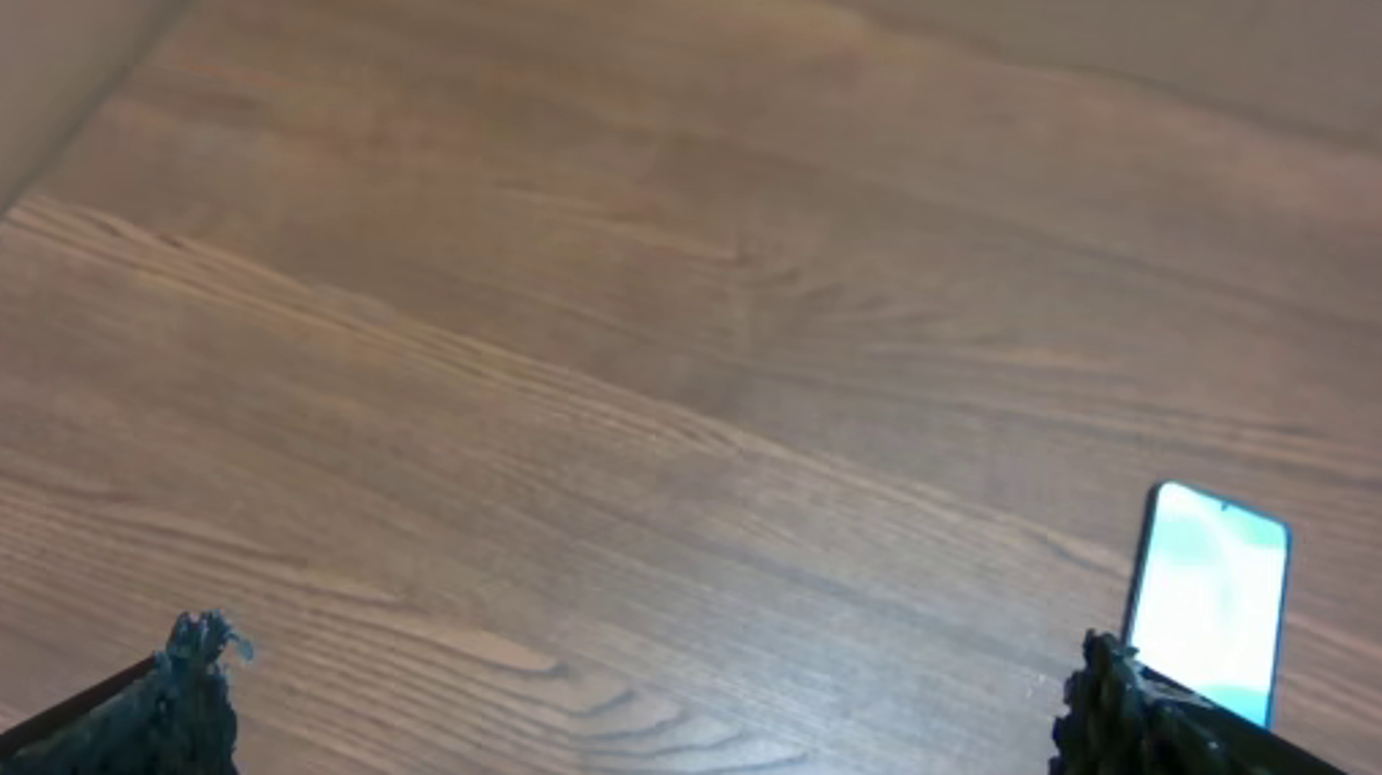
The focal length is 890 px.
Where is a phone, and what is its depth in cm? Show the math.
Position in the image: (1203, 634)
Edges: (1132, 586), (1279, 615)
Size in the image = √((1279 − 1132)² + (615 − 586)²) = 150 px
Real size ≈ 7.9 cm
Distance = focal length × real size / size in the image = 890 × 7.9 / 150 = 46.9 cm
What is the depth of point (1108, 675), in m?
0.089
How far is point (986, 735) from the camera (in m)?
0.456
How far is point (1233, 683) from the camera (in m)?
0.466
